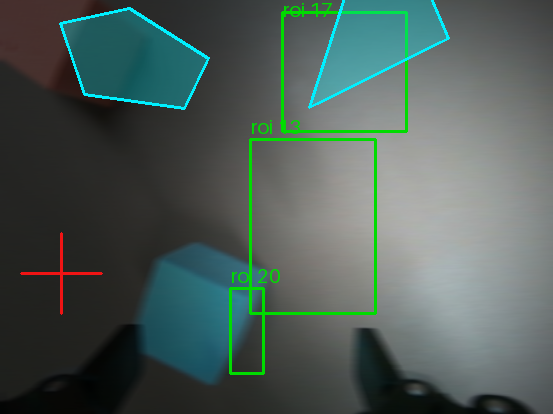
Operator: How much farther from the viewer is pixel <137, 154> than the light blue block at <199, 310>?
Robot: That's about 5.8 cm.
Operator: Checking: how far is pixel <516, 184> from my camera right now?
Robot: Maybe 23.4 cm.
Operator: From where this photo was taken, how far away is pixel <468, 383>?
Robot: It's roughly 25.2 cm from the lens.
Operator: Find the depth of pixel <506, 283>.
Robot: Roughly 24.1 cm.
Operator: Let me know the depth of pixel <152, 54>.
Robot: It's about 26.0 cm away.
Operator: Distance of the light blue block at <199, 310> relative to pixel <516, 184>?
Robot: I get 21.4 cm.
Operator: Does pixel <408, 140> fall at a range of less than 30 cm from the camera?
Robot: Yes
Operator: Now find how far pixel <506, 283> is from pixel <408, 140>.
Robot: Estimated: 11.6 cm.
